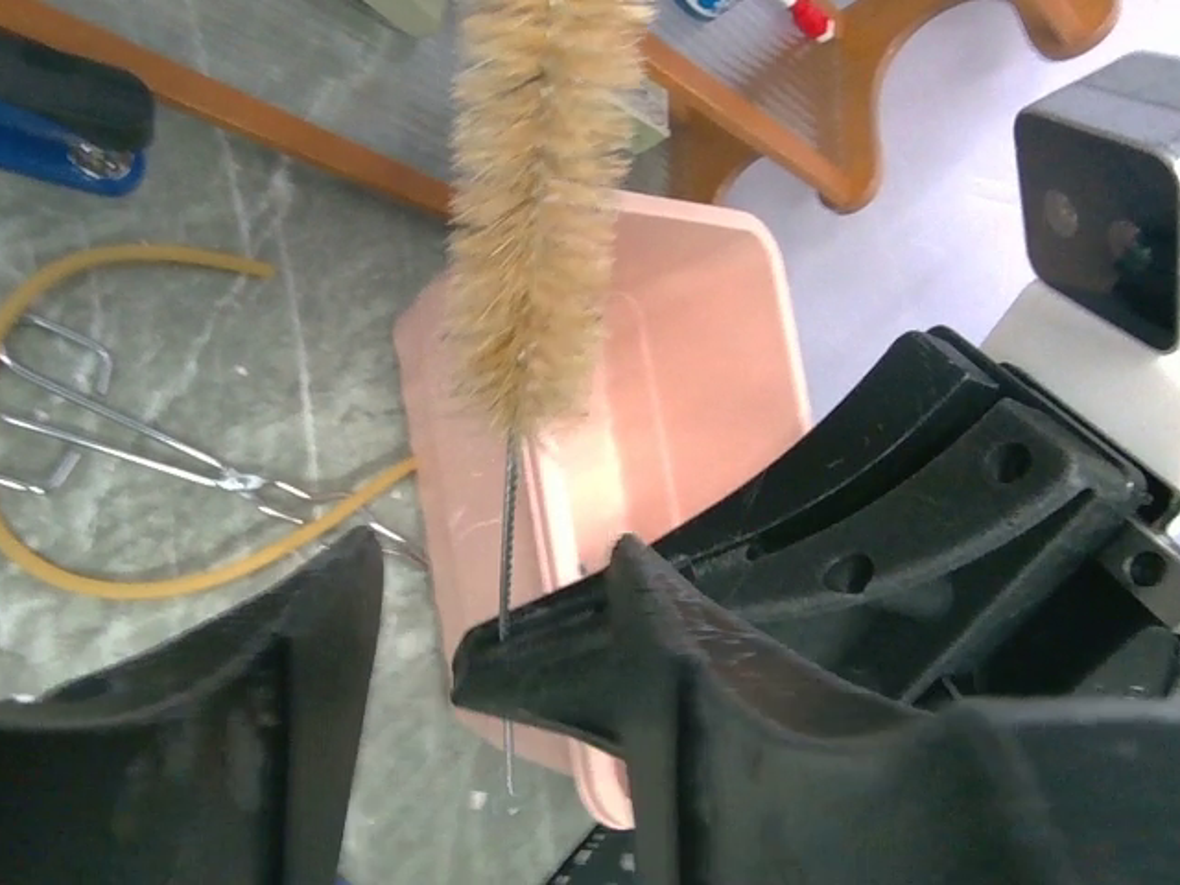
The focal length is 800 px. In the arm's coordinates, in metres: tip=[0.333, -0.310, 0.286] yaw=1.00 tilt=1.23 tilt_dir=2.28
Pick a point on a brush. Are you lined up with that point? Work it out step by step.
Brush: at (548, 50)
Spot straight below the gripper: (128, 594)
Offset right in the image ≈ -0.029 m, ignoring height (the point only appears right of the landing spot because of the viewpoint)
Offset up in the image ≈ 0.060 m
Image right, in the arm's axes = (cos(yaw), sin(yaw)) = (cos(1.00), sin(1.00)) = (0.540, 0.841)
Image up, in the arm's axes = (-sin(yaw), cos(yaw)) = (-0.841, 0.540)
Move = offset right × image right + offset up × image up = -0.029 × (0.540, 0.841) + 0.060 × (-0.841, 0.540) = (-0.066, 0.008) m
Goal = tip + move = (0.333, -0.310) + (-0.066, 0.008) = (0.267, -0.302) m
Distance to move = √((-0.066)² + 0.008²) = 0.066 m
Lined up (within 0.02 m)? 0.066 ≥ 0.02, so no
